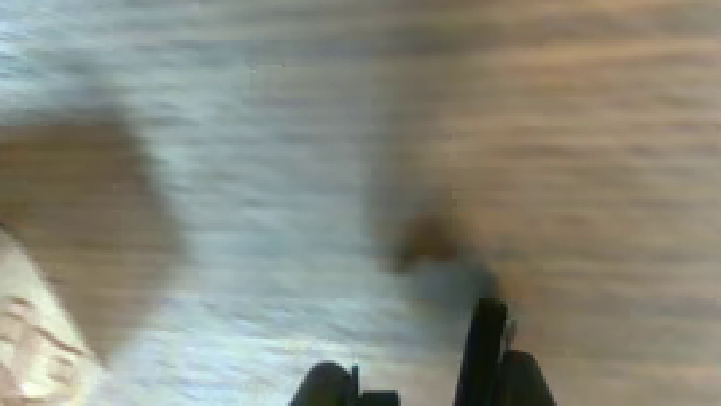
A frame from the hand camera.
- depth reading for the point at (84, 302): 0.120 meters
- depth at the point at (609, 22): 0.071 meters
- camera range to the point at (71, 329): 0.125 meters
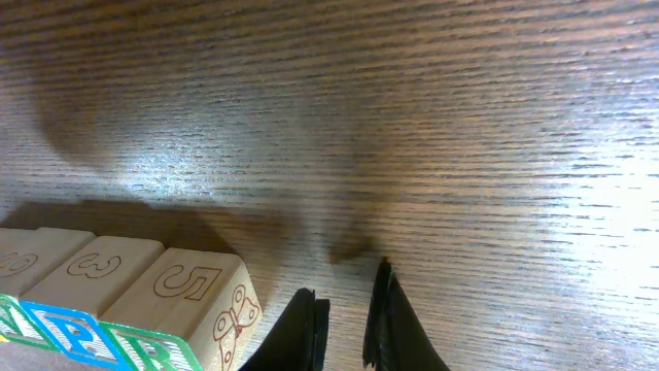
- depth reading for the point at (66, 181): 0.112 meters
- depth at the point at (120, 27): 0.077 meters
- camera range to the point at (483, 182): 0.073 meters
